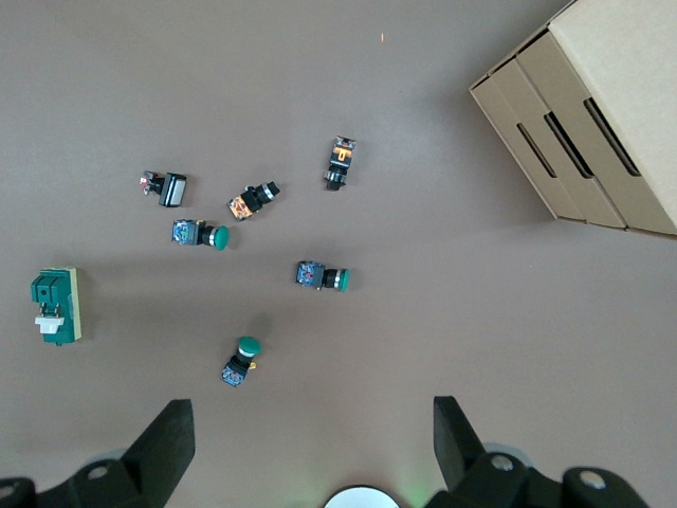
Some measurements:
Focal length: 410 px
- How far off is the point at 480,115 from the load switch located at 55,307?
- Approximately 714 millimetres
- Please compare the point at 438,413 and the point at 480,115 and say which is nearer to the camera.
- The point at 438,413
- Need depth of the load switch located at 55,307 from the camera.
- Approximately 631 millimetres
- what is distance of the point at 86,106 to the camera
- Approximately 617 millimetres
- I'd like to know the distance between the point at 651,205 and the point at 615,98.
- Approximately 112 millimetres
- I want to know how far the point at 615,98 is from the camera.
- Approximately 363 millimetres
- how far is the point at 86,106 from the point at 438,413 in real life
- Approximately 695 millimetres
